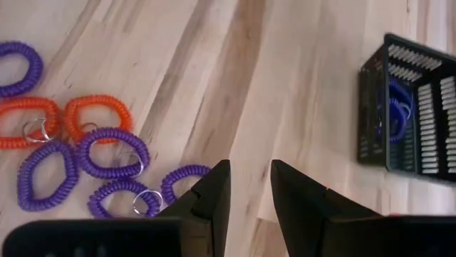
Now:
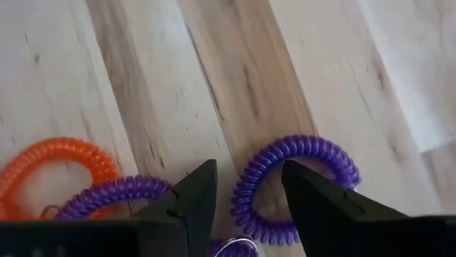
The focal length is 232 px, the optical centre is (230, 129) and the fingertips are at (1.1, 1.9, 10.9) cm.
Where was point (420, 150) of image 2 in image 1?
[258, 215]
